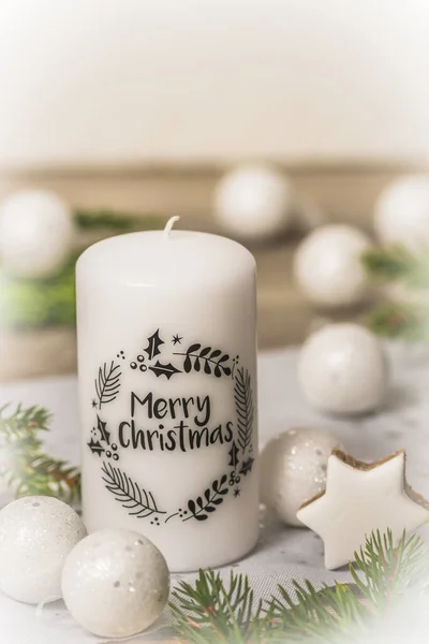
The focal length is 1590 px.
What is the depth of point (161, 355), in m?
0.601
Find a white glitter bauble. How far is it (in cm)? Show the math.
Position in the image: (115, 583)
Opposite edges: (115, 637), (116, 529)
Span in the image = √((116 − 115)² + (637 − 529)²) = 108 px
Actual span ≈ 3.8 cm
Distance = focal length × actual span ÷ span in the image = 1590 × 3.8 ÷ 108 = 55.9 cm
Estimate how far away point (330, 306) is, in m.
0.896
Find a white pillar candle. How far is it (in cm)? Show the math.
Position in the image: (169, 392)
Opposite edges: (157, 231), (182, 569)
Span in the image = √((182 − 157)² + (569 − 231)²) = 339 px
Actual span ≈ 13.1 cm
Distance = focal length × actual span ÷ span in the image = 1590 × 13.1 ÷ 339 = 61.4 cm
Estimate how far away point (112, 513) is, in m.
0.622
